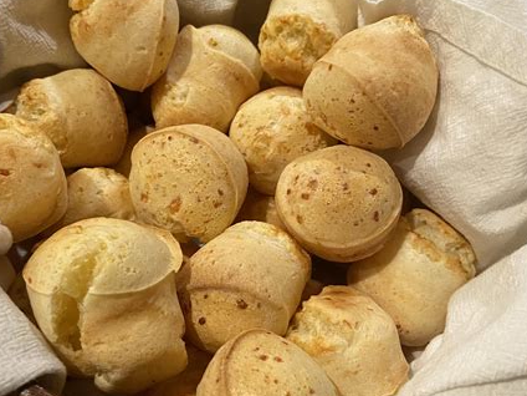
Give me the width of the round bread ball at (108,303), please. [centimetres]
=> approximately 4.7 cm
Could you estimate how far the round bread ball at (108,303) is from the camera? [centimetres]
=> approximately 38.8 cm
